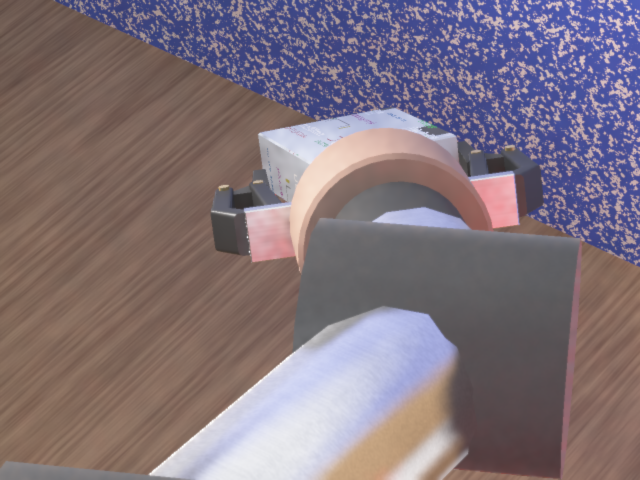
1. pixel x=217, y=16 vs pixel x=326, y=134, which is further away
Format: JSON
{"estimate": "pixel x=217, y=16"}
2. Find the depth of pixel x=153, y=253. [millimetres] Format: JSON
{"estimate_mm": 1127}
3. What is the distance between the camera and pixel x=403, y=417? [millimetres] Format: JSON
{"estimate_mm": 649}
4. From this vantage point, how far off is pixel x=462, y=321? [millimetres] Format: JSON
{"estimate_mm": 677}
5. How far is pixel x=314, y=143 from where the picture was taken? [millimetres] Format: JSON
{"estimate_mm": 970}
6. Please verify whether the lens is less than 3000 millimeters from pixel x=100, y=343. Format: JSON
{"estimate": true}
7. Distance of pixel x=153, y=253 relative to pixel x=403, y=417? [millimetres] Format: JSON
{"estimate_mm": 493}
